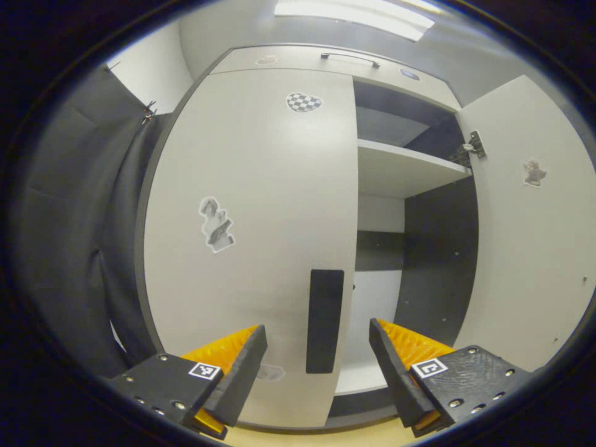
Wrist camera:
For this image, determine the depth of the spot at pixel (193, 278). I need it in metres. approximately 0.193 metres
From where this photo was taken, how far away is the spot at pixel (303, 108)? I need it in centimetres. approximately 22.2 centimetres
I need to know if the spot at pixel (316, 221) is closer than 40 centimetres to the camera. yep
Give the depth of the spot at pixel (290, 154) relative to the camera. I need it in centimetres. approximately 21.3 centimetres
